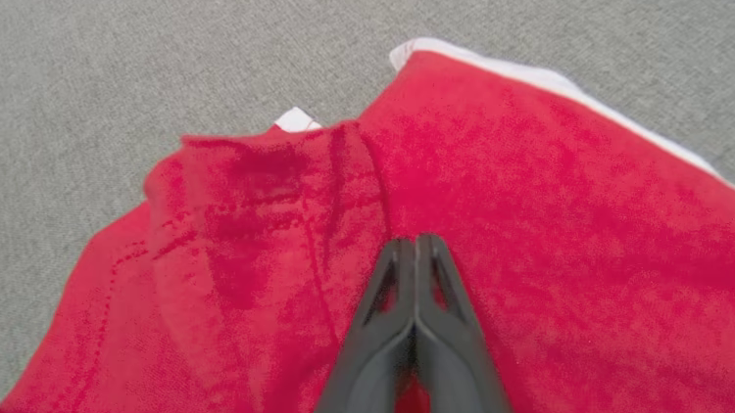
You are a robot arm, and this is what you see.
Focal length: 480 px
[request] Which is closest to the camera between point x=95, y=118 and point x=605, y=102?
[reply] point x=605, y=102
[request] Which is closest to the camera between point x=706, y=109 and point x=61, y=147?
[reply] point x=706, y=109
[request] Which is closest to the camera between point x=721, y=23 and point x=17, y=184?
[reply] point x=721, y=23
